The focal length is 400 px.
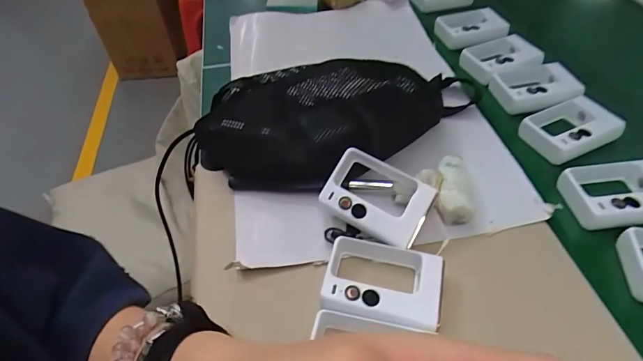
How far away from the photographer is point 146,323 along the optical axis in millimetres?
207

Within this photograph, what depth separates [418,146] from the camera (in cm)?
46.2

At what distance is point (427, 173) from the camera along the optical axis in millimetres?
407

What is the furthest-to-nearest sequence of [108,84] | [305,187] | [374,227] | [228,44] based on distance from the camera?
[108,84], [228,44], [305,187], [374,227]

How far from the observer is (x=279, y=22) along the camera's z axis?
752 millimetres

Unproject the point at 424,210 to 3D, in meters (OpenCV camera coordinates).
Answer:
(0.094, 0.027, 0.366)

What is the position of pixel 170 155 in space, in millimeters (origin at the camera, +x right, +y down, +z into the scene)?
(-181, -30, 481)

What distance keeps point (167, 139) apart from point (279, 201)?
90.5cm

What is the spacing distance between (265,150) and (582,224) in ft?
1.075

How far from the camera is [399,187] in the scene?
1.321 feet

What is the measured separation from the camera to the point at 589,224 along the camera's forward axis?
0.397 meters

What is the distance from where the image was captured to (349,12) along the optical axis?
2.522 feet

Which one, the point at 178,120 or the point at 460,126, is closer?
the point at 460,126

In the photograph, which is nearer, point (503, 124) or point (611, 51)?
point (503, 124)

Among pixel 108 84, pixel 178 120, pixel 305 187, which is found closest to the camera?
pixel 305 187

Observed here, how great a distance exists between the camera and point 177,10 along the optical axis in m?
1.761

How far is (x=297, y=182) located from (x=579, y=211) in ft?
0.937

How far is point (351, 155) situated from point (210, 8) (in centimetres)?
49.3

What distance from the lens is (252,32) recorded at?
0.800 m

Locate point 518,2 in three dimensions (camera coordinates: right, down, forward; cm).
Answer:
(38.3, -34.7, 78.2)

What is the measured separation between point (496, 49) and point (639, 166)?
0.282 m

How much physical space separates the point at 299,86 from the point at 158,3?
167.3 cm

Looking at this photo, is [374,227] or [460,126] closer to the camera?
[374,227]
